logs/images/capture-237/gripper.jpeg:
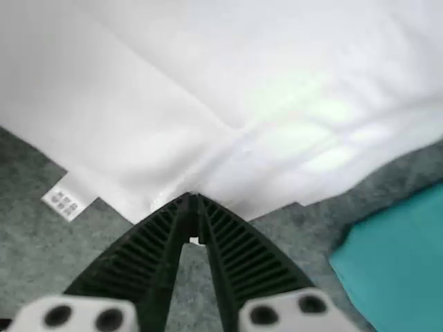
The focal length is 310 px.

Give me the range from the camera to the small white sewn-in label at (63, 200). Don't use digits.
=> fifteen centimetres
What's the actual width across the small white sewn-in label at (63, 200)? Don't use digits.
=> two centimetres
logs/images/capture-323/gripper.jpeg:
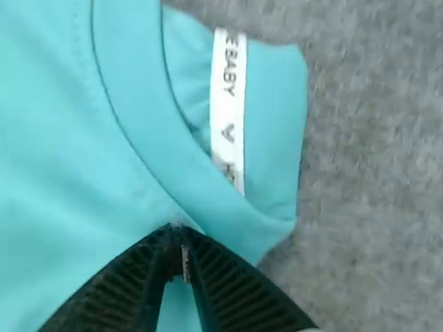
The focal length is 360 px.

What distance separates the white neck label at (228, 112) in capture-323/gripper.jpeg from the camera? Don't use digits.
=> fourteen centimetres
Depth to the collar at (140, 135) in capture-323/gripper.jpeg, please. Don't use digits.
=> thirteen centimetres
